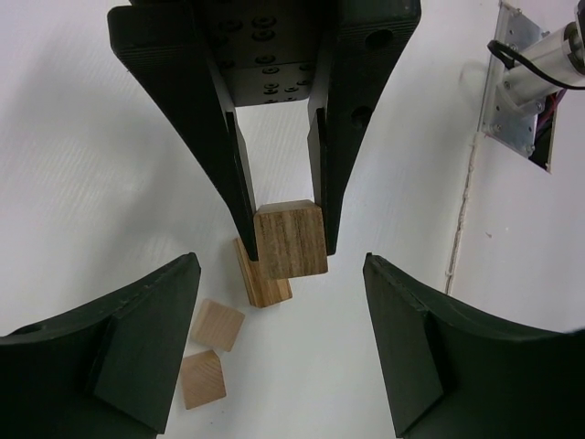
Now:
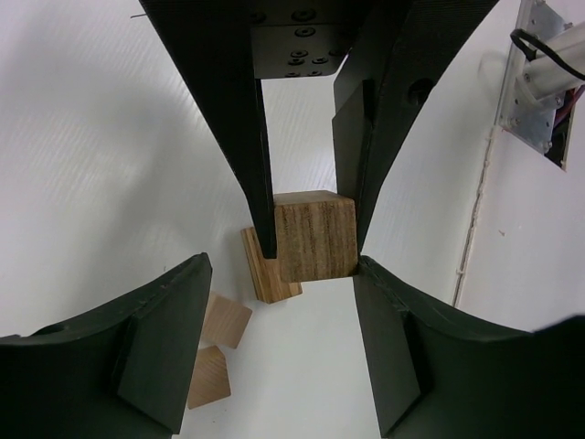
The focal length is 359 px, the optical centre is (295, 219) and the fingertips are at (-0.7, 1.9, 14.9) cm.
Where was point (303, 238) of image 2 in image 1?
[278, 242]
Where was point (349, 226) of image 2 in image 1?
[318, 230]
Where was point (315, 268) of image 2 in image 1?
[290, 267]
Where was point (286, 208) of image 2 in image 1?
[263, 217]
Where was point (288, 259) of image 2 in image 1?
[266, 260]
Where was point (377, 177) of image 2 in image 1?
[339, 188]
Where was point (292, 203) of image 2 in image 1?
[268, 212]
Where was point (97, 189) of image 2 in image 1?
[97, 205]
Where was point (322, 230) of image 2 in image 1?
[294, 234]
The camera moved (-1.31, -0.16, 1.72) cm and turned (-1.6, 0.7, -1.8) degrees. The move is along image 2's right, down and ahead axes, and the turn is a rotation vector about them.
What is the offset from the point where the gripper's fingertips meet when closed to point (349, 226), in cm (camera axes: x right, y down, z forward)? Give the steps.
In image 1: (318, 230)
Lens distortion: small
With the camera's turn undone = (318, 230) rotated by (1.6, -0.7, 1.8) degrees = (313, 221)
Disparity in x = 313 - 349 = -36 px
Pixels from centre = 313 - 295 = 18 px
Depth = (focal length · move right - pixels from centre · move ahead) / disparity = (359 · (-1.31) - 18 · 1.72) / (-36) = (-470.29 - 30.96) / (-36) = -501.25 / (-36) = 13.9 cm
Right of the camera = (x - centre x) · depth / focal length = (349 - 295) · 13.9 / 359 = 2.1 cm
Down from the camera = (y - centre y) · depth / focal length = (226 - 219) · 13.9 / 359 = 0.3 cm
Offset = (right, down, depth) - fingertips = (2.1, 0.3, 13.9) - (-0.7, 1.9, 14.9) = (2.8, -1.6, -1.0) cm
If I closed now, would that point be between the fingertips? maybe
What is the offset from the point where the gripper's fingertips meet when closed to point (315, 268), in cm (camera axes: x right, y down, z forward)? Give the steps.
In image 1: (290, 267)
Lens distortion: small
With the camera's turn undone = (290, 267) rotated by (1.6, -0.7, 1.8) degrees = (284, 257)
Disparity in x = 284 - 315 = -31 px
Pixels from centre = 284 - 295 = -11 px
Depth = (focal length · move right - pixels from centre · move ahead) / disparity = (359 · (-1.31) - (-11) · 1.72) / (-31) = (-470.29 - (-18.92)) / (-31) = -451.37 / (-31) = 14.6 cm
Right of the camera = (x - centre x) · depth / focal length = (315 - 295) · 14.6 / 359 = 0.8 cm
Down from the camera = (y - centre y) · depth / focal length = (268 - 219) · 14.6 / 359 = 2.0 cm
Offset = (right, down, depth) - fingertips = (0.8, 2.0, 14.6) - (-0.7, 1.9, 14.9) = (1.5, 0.1, -0.3) cm
If I closed now, would that point be between the fingertips? yes
